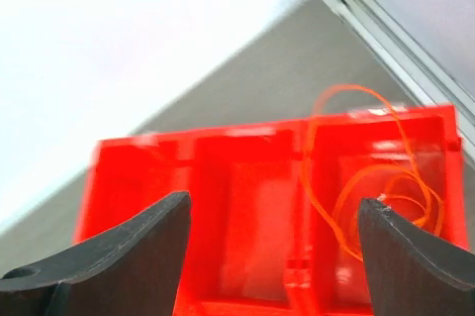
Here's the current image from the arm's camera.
The forward offset of the red tray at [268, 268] from the gripper's fingertips along the tool axis is 0.09 m.
